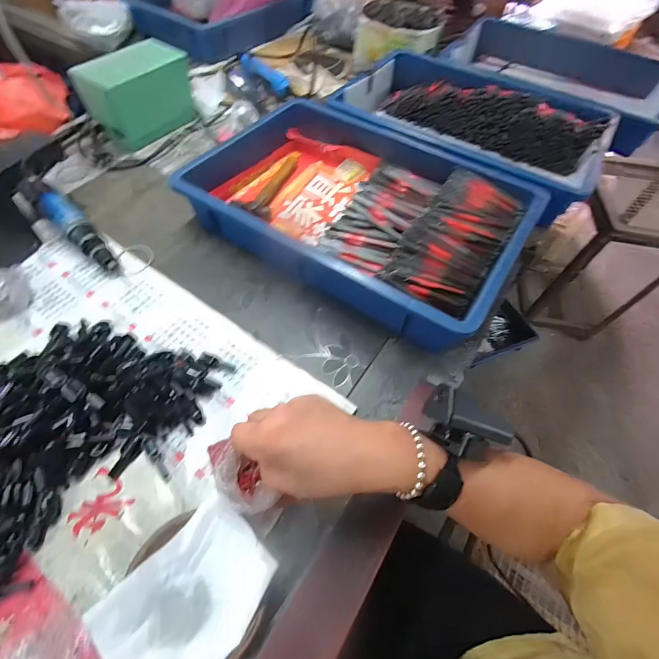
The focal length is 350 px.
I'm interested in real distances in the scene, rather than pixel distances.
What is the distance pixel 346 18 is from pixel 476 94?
43.6cm

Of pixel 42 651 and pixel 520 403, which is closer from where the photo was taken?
pixel 42 651

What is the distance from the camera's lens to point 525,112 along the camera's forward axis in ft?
1.98

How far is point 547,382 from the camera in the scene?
3.606 feet

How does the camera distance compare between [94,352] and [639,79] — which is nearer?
[94,352]

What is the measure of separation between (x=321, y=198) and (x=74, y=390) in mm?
421

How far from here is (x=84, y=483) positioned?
1.096 ft

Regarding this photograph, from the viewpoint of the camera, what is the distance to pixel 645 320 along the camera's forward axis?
4.195 ft

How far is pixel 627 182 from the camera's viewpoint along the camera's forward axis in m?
1.05

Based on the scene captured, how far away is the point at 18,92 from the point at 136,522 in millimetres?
723

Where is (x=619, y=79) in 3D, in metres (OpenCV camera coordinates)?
(0.640, -0.552, 0.778)

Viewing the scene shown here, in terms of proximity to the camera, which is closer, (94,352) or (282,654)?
(282,654)

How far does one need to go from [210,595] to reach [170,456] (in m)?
0.12

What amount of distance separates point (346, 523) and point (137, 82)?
0.71 m

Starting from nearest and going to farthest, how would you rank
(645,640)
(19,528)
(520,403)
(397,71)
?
(645,640), (19,528), (397,71), (520,403)

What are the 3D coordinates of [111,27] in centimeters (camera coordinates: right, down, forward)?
(-47.8, -66.3, 77.4)

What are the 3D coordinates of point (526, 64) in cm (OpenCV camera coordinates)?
(48.2, -64.8, 86.3)

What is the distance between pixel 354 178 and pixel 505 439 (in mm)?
477

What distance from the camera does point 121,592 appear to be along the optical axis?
0.27m

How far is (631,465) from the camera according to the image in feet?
3.15

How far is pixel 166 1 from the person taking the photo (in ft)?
2.84

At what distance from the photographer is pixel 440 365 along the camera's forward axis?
0.41 m

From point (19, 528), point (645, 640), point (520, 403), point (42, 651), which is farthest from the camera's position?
point (520, 403)
